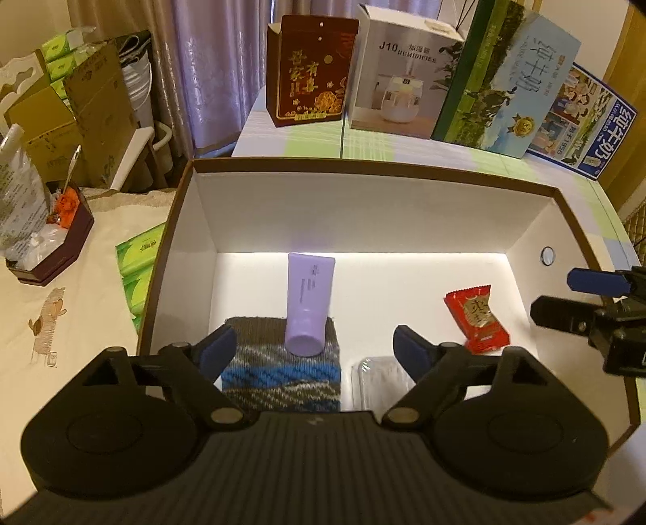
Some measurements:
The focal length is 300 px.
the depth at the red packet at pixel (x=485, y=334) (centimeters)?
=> 23 cm
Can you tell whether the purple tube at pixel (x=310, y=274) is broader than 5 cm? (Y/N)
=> N
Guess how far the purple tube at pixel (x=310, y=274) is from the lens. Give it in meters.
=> 0.26 m
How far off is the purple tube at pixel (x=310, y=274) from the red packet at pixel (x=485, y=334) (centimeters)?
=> 17 cm
